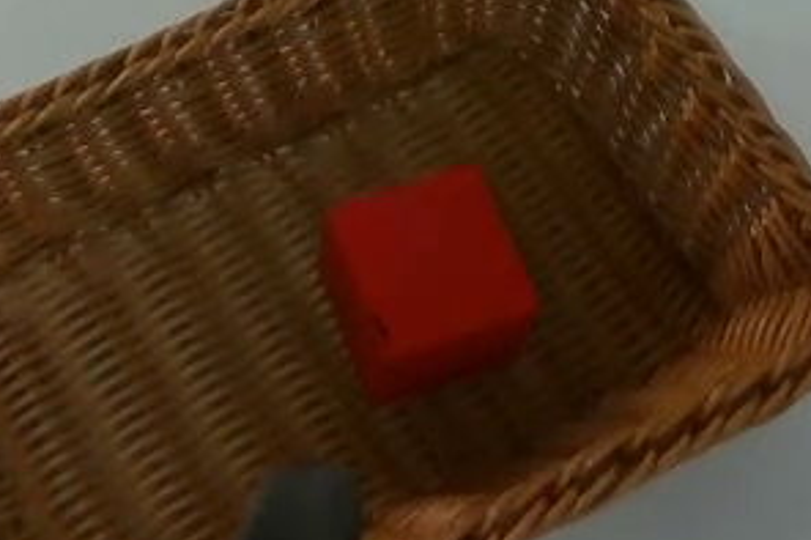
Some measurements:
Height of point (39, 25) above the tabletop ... 0.0 cm
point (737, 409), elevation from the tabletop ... 5.9 cm
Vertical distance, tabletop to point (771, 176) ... 6.5 cm
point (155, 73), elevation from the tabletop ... 6.4 cm
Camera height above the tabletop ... 50.6 cm
